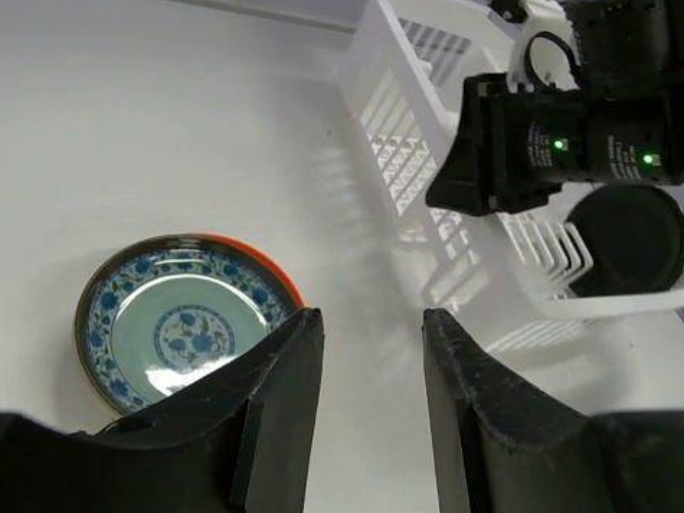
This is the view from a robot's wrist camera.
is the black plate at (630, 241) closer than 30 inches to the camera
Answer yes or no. yes
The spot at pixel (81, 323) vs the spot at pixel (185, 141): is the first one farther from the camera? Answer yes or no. no
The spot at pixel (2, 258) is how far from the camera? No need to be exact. around 16 inches
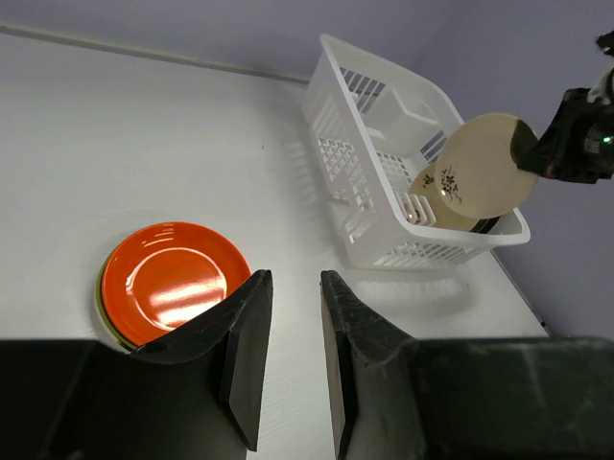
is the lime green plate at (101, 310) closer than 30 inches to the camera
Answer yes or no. yes
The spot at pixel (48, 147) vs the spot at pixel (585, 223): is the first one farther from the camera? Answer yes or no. no
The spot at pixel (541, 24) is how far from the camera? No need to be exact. around 28 inches
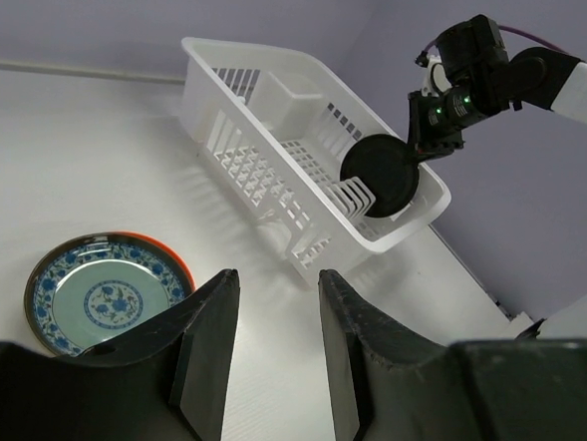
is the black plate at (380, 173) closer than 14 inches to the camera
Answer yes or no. no
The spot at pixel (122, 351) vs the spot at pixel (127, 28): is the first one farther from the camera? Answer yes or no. no
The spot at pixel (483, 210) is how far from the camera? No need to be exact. around 32 inches
